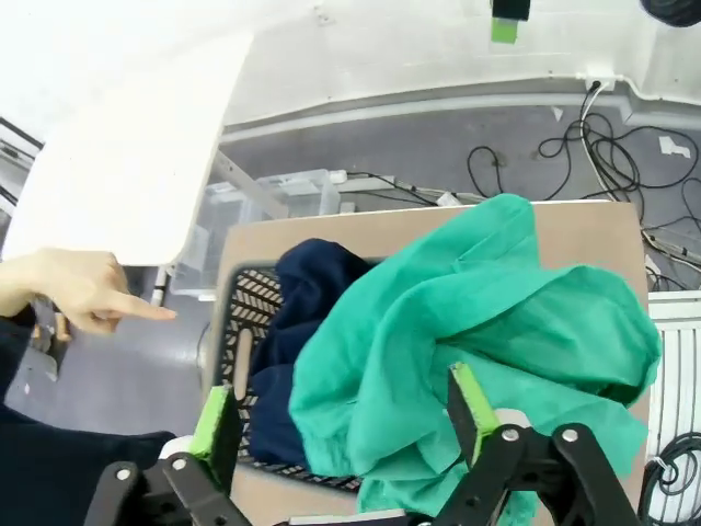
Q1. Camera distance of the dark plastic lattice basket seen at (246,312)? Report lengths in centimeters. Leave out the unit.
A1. 44.5

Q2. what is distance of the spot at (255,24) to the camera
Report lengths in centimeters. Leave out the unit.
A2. 131.4

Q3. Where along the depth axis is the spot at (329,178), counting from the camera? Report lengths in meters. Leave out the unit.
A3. 1.574

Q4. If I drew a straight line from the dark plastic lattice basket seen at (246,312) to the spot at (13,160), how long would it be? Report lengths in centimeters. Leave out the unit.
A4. 217.9

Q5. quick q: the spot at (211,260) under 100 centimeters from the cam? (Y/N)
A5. N

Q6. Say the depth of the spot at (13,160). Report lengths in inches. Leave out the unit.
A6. 62.0

